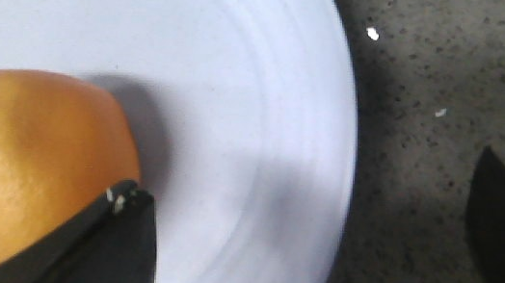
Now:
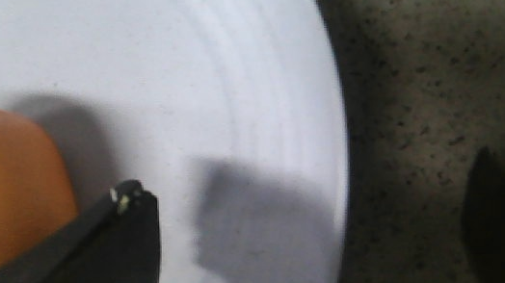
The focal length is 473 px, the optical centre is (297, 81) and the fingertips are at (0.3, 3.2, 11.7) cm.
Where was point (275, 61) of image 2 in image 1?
[298, 49]
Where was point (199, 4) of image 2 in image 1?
[236, 3]
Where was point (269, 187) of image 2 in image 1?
[289, 164]
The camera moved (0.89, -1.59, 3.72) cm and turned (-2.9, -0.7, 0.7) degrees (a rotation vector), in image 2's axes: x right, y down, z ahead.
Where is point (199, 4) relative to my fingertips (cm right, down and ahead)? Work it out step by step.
Match in image 1: (236, 3)
Lens distortion: small
With the camera's turn undone = (236, 3) rotated by (2.9, 0.7, -0.7) degrees = (240, -21)
Parallax in x = 240 − 199 = 41 px
Pixels from centre = 240 − 297 = -57 px
Depth = (focal length × move right − pixels from centre × move ahead) / parallax = (473 × 0.89 − (-57) × 3.72) / 41 = (420.97 − (-212.04)) / 41 = 633.01 / 41 = 15.4 cm
Right of the camera = (x − centre x) × depth / focal length = (199 − 297) × 15.4 / 473 = -3.2 cm
Down from the camera = (y − centre y) × depth / focal length = (4 − 81) × 15.4 / 473 = -2.5 cm
Offset = (right, down, depth) − fingertips = (-3.2, -2.5, 15.4) − (0.3, 3.2, 11.7) = (-3.5, -5.7, 3.7) cm
Between the fingers? no
